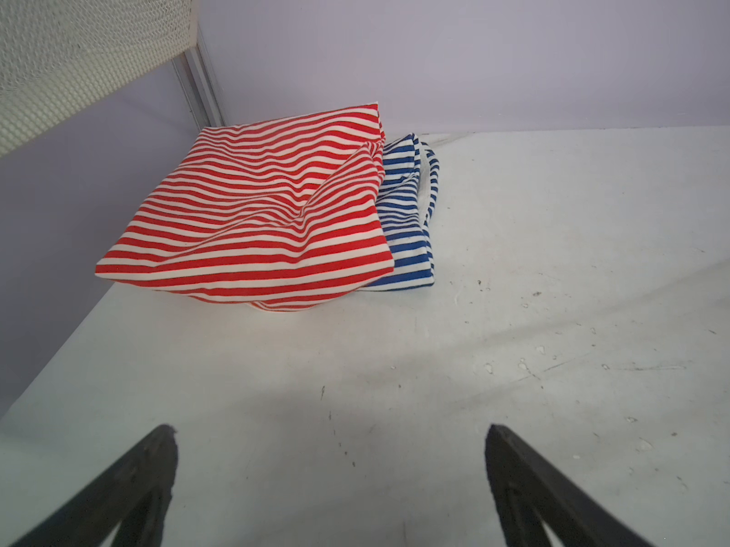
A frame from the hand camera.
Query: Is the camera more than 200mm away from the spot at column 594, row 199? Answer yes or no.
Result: Yes.
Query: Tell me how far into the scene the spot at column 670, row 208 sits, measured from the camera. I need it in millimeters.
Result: 262mm.
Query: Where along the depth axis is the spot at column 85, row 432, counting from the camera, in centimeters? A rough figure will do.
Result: 17cm.
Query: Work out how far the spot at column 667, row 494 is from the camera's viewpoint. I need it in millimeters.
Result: 145mm.
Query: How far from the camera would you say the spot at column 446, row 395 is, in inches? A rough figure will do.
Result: 7in.
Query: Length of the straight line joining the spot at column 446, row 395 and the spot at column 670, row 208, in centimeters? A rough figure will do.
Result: 24cm.
